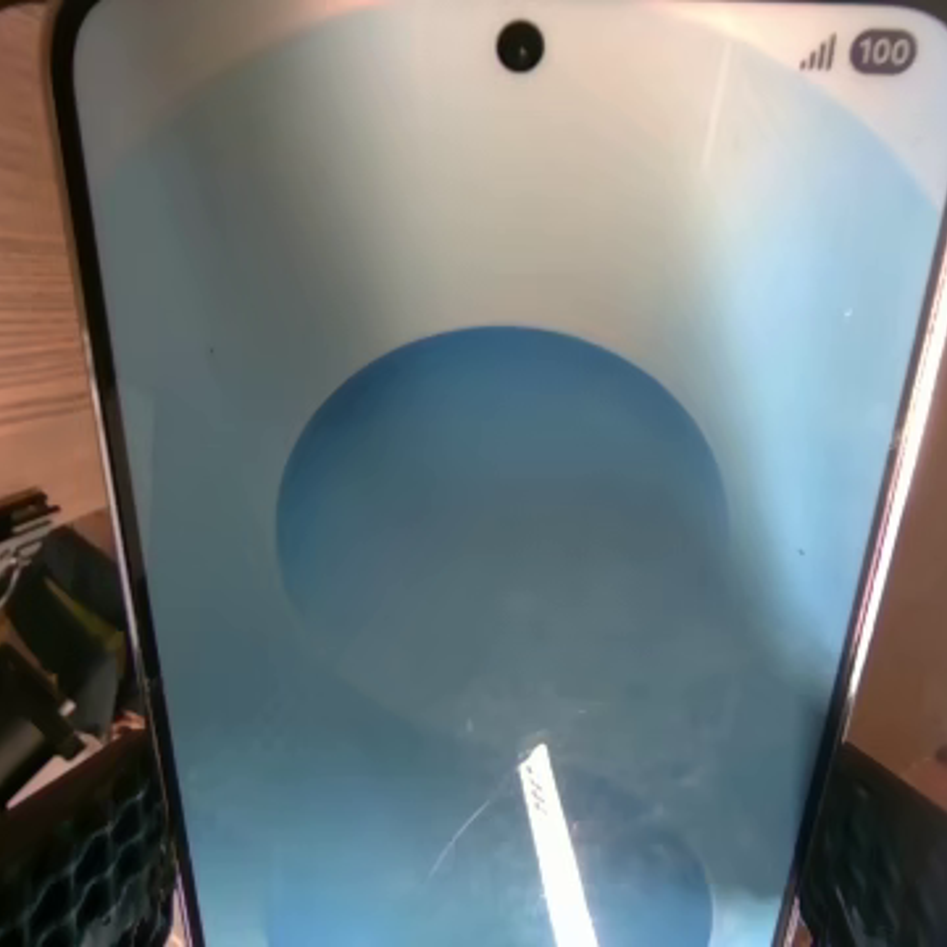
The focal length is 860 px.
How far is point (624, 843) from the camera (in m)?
0.089
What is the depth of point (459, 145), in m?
0.065
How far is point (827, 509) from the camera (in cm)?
7.6
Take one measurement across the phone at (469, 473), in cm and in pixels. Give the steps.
True span ≈ 7.1 cm
Edge pixels: (109, 473), (908, 473)
Span in the image = 908 − 109 = 799 px
